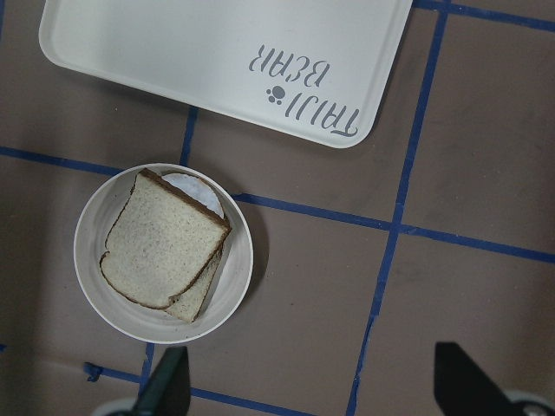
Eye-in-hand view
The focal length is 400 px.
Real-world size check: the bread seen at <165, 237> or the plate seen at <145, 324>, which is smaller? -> The bread
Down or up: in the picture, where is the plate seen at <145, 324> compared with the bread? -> Down
